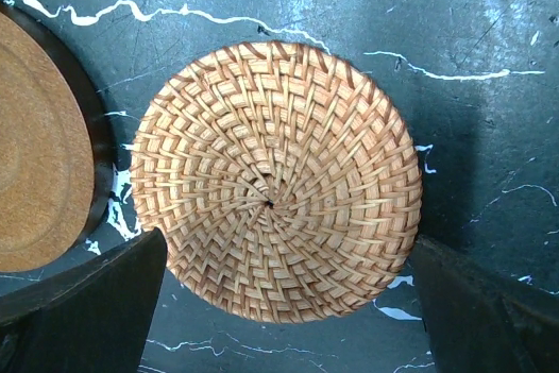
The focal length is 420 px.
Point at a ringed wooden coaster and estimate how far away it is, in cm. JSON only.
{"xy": [17, 135], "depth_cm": 15.6}
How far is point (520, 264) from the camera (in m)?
0.15
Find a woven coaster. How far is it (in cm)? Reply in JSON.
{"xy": [275, 204], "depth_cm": 14.0}
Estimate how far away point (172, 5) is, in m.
0.14
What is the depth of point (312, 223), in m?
0.14
